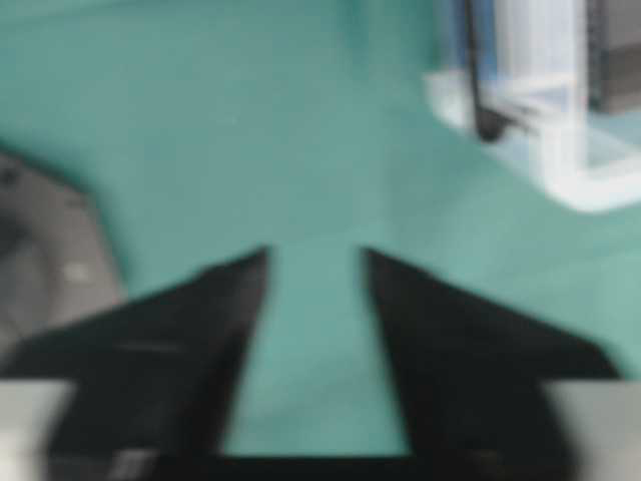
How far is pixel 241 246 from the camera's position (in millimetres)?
434

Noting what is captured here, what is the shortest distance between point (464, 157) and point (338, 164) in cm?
8.9

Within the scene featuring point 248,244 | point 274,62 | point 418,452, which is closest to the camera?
point 418,452

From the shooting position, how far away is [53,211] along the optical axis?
15.17 inches

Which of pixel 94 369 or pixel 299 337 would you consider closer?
pixel 94 369

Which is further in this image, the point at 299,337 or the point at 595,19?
the point at 299,337

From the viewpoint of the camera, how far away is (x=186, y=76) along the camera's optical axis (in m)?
0.39

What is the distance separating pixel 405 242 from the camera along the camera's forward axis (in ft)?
1.50

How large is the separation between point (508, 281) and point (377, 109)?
176 millimetres

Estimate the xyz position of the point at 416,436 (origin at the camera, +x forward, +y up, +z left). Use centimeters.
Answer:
(8.9, -2.8, -1.5)

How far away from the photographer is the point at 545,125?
0.27m

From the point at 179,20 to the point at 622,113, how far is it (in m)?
0.25

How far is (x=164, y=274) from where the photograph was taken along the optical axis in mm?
431

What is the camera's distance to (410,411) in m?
0.09

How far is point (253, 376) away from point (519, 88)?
0.18 metres

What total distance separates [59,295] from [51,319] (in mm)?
18

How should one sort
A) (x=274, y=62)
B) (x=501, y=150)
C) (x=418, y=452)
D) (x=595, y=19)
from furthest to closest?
(x=274, y=62) > (x=501, y=150) > (x=595, y=19) > (x=418, y=452)

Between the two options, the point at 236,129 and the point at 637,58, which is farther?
the point at 236,129

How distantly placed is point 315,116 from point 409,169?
7.6 centimetres

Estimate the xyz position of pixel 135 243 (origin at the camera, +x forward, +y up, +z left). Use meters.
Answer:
(0.419, -0.005, 0.115)

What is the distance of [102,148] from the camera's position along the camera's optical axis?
1.285ft

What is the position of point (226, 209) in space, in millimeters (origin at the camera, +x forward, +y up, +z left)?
(422, 17, 55)

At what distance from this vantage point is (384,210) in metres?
0.45
